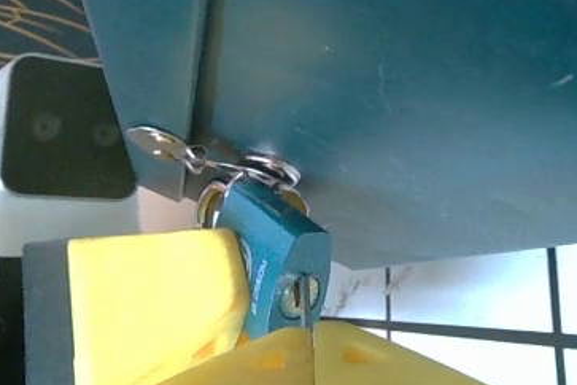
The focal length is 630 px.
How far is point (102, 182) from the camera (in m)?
0.190
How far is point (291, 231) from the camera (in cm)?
11.4
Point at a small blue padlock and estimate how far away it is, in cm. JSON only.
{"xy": [288, 248], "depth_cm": 11.2}
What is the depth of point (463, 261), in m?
0.218
